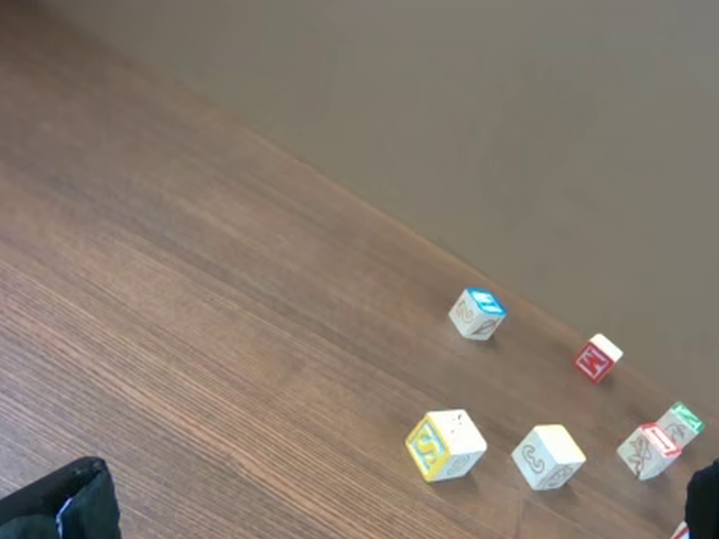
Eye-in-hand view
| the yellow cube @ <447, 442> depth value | 33.5 centimeters. |
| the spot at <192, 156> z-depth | 53.3 centimeters. |
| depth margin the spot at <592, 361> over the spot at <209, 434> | 23.8 centimeters. |
